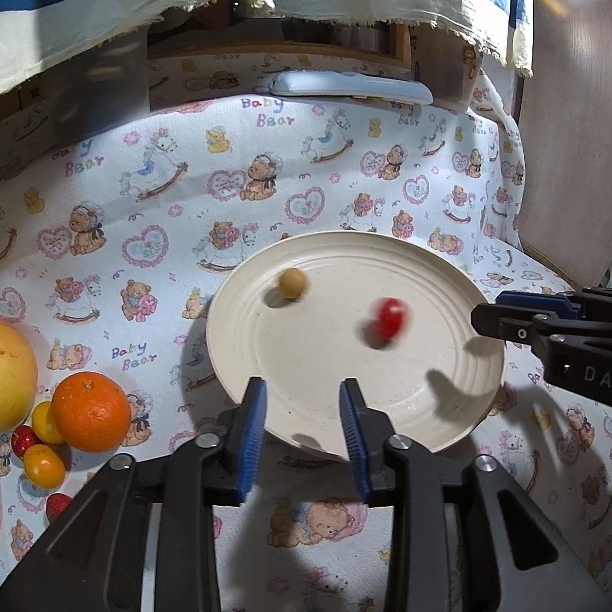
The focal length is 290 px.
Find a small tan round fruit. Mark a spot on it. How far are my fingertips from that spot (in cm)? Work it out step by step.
Where the fingertips would meet: pixel (299, 386), depth ≈ 13.1 cm
Small tan round fruit: pixel (291, 285), depth ≈ 21.0 cm
Forward = object depth − fingertip depth = 21.0 − 13.1 = 7.9 cm
Right of the fingertips ≈ -0.5 cm
Down from the fingertips ≈ -5.2 cm
Total distance = √(forward² + right² + down²) = √(7.9² + (-0.5)² + (-5.2)²) = 9.5 cm
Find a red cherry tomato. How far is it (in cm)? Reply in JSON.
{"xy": [392, 311], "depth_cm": 18.1}
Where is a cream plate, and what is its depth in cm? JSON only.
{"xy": [437, 380], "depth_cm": 16.5}
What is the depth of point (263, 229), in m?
0.229
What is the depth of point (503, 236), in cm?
35.2
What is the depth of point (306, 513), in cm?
11.6
